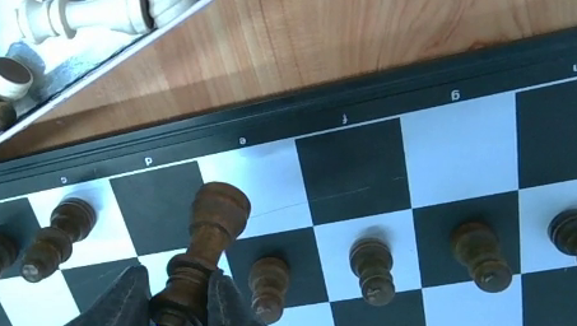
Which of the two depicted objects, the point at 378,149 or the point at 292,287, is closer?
the point at 378,149

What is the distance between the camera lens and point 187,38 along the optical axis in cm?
20.2

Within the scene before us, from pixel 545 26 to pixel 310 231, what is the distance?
104 millimetres

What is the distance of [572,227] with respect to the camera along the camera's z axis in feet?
0.656

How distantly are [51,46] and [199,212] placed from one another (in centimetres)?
9.3

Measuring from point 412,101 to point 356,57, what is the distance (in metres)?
0.028

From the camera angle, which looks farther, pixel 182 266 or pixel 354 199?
pixel 354 199

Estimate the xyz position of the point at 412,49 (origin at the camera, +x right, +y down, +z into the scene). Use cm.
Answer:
(4.2, -3.9, 20.5)

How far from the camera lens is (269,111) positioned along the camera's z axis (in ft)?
0.626

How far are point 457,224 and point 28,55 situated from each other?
17.1 centimetres

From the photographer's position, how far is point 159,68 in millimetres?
206

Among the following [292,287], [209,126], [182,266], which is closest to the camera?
[182,266]

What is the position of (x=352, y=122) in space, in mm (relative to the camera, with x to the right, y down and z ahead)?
(21, -13, 193)

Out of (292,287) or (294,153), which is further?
(292,287)

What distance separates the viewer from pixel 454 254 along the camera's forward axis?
8.37 inches

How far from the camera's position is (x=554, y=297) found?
220mm

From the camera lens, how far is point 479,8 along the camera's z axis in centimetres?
20.0

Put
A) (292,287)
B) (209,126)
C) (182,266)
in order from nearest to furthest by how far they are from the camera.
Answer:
(182,266) → (209,126) → (292,287)

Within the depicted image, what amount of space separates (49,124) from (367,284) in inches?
5.47

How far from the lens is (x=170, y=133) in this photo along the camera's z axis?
19.3cm

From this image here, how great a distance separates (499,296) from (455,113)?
77 mm

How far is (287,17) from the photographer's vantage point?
0.200 meters

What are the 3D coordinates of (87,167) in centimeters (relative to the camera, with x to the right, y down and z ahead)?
(-7.6, 0.1, 19.9)
